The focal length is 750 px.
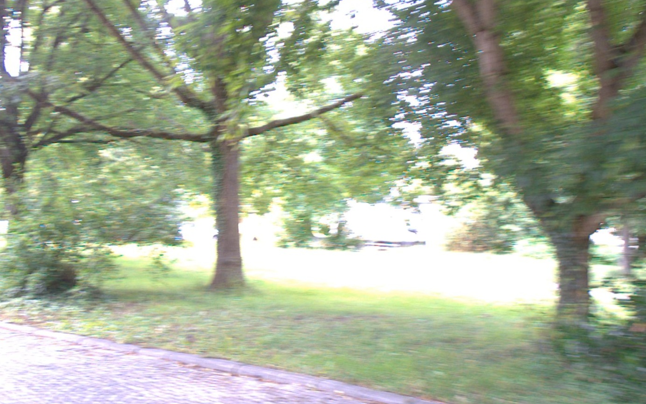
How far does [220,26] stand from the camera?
7.19m

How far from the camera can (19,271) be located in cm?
1263

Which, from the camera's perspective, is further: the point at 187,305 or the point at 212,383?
the point at 187,305

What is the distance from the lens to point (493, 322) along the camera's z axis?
438 inches

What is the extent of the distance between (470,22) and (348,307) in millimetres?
6469

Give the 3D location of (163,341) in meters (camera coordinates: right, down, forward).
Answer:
(-1.90, 1.58, 8.85)

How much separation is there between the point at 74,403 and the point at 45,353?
2547 mm

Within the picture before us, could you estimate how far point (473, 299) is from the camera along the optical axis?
1590cm

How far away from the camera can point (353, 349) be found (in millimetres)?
8389

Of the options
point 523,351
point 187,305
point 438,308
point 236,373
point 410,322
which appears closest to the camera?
point 236,373

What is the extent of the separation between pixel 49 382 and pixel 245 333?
121 inches

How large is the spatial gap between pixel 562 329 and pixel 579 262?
28.9 inches

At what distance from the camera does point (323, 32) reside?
29.1 feet

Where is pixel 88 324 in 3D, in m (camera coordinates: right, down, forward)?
(-3.20, 1.59, 10.15)

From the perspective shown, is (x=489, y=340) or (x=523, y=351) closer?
(x=523, y=351)

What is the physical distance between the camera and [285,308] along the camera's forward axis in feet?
40.7

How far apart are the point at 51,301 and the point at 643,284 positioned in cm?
886

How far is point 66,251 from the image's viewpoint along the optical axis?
1243cm

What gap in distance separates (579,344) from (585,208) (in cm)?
118

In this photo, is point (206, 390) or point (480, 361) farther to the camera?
point (480, 361)

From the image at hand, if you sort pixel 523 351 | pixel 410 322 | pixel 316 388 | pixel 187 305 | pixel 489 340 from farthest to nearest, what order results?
pixel 187 305, pixel 410 322, pixel 489 340, pixel 523 351, pixel 316 388

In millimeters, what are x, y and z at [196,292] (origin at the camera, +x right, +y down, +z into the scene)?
(-2465, 1677, 14539)

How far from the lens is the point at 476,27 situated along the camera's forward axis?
730cm
